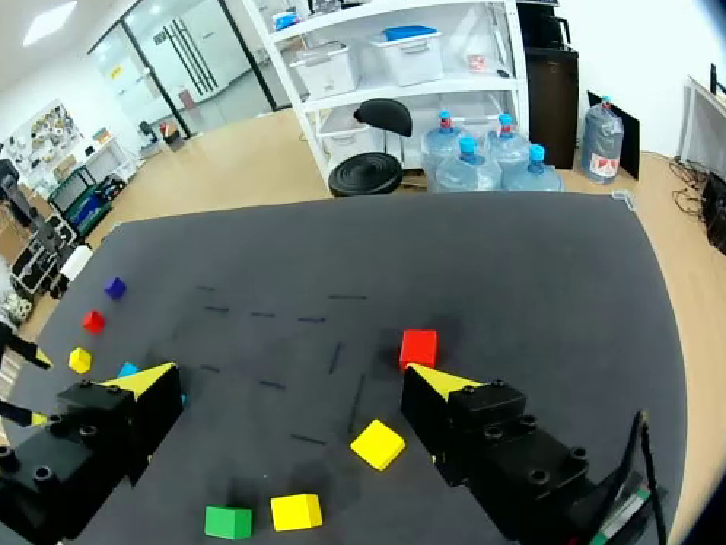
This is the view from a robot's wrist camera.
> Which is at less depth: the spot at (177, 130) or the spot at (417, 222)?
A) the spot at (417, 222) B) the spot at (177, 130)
A)
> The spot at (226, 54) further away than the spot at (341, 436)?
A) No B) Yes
B)
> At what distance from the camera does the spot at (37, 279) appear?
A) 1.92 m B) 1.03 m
A)
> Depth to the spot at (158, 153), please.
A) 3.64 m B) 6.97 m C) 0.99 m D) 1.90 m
A)
